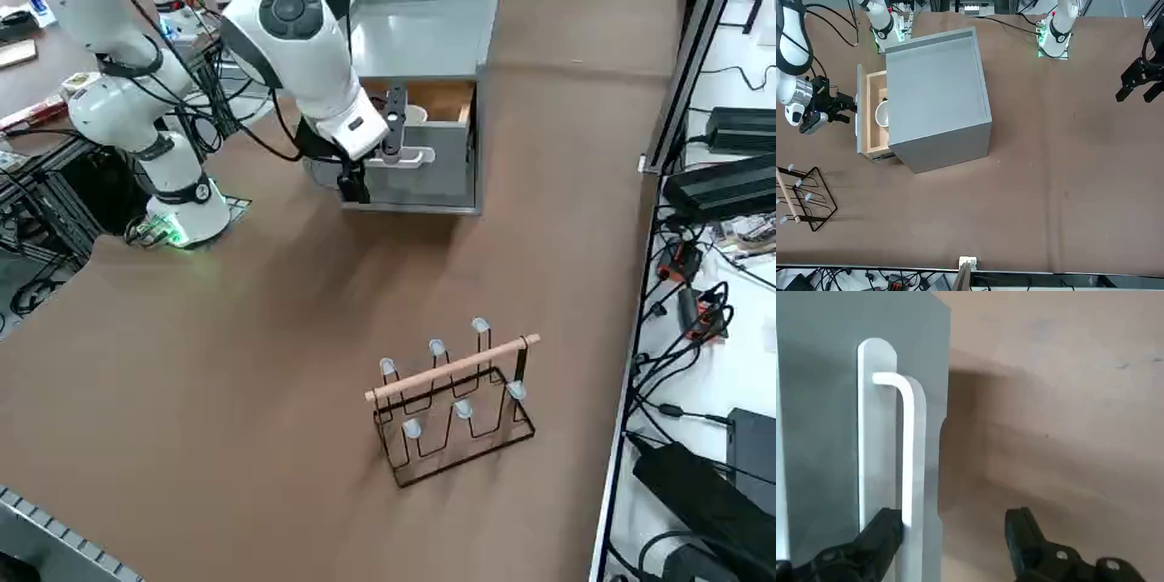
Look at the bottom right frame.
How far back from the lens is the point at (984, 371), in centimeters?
Roughly 37.9 cm from the viewpoint.

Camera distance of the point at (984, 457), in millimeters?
Roughly 396 mm from the viewpoint.

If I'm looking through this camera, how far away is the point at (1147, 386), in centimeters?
The camera is 29.1 cm from the point at (1147, 386).

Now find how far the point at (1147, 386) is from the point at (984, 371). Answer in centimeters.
Approximately 22.2 cm.

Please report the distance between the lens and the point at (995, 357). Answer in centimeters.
About 36.8 cm from the camera.

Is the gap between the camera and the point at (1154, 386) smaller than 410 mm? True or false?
true

